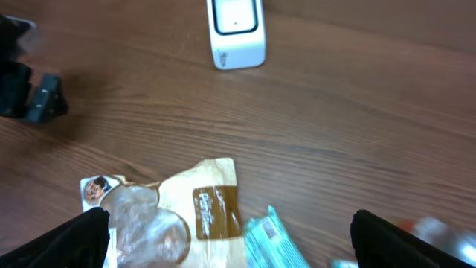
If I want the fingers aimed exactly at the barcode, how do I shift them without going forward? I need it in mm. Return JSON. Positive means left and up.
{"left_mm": -43, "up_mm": -179}
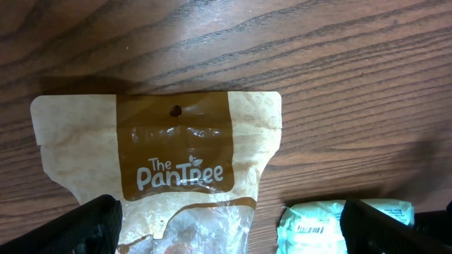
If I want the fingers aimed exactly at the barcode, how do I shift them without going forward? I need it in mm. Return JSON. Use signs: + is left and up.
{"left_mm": -77, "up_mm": -115}
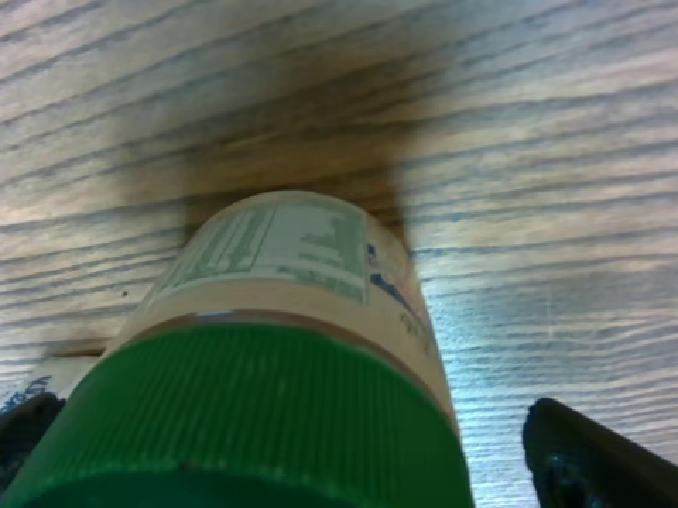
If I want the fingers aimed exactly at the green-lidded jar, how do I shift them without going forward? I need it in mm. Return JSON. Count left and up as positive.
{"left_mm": 5, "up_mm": 36}
